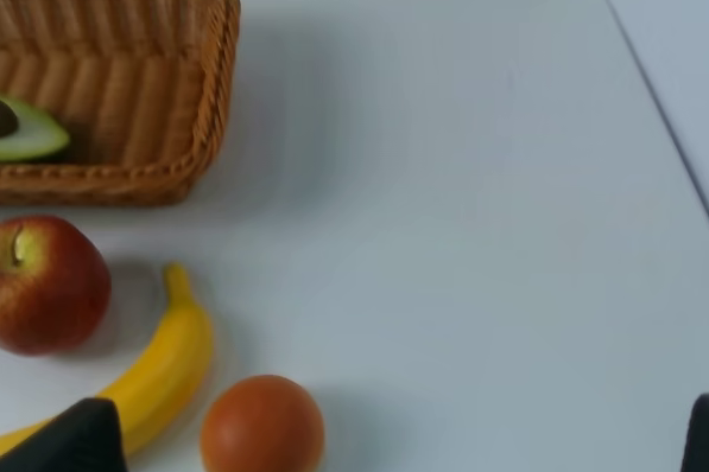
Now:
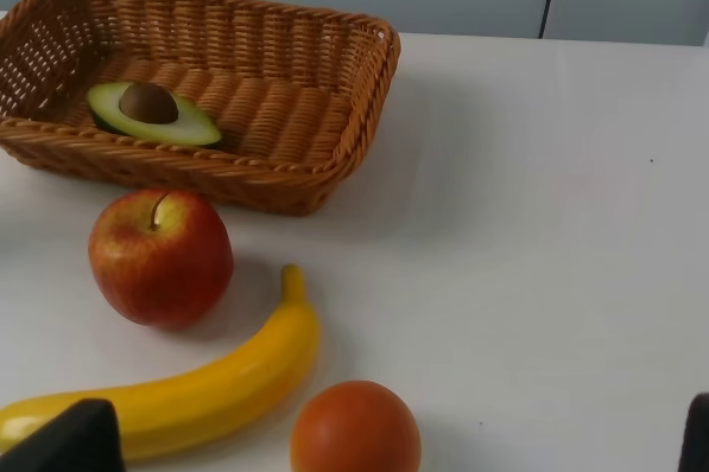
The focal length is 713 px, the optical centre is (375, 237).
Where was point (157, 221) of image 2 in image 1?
[19, 256]
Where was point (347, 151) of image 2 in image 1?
[202, 140]
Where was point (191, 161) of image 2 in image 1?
[41, 182]
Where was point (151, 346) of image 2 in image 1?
[46, 374]
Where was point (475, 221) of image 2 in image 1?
[348, 175]
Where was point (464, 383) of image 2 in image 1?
[358, 346]
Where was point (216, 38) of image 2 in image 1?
[43, 18]
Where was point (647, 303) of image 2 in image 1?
[516, 230]
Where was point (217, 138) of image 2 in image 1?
[66, 140]
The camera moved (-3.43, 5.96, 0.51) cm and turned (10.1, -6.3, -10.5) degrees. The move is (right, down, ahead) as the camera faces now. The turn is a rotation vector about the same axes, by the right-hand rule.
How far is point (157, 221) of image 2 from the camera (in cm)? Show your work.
Match in image 1: (19, 256)
Lens distortion: small
With the camera's turn undone = (19, 256) rotated by (-10.1, 6.3, 10.5) degrees = (99, 323)
Shift in y = 323 - 221 = 102 px
Pixels from centre = 323 - 237 = 86 px
Depth = (focal length * move down - pixels from centre * move ahead) / shift = (713 * 5.96 - 86 * 0.51) / 102 = (4249.48 - 43.86) / 102 = 4205.62 / 102 = 41.2 cm
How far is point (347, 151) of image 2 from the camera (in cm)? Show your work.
Match in image 1: (202, 140)
Lens distortion: small
With the camera's turn undone = (202, 140) rotated by (-10.1, 6.3, 10.5) degrees = (293, 244)
Shift in y = 244 - 151 = 93 px
Pixels from centre = 244 - 237 = 7 px
Depth = (focal length * move down - pixels from centre * move ahead) / shift = (713 * 5.96 - 7 * 0.51) / 93 = (4249.48 - 3.57) / 93 = 4245.91 / 93 = 45.7 cm
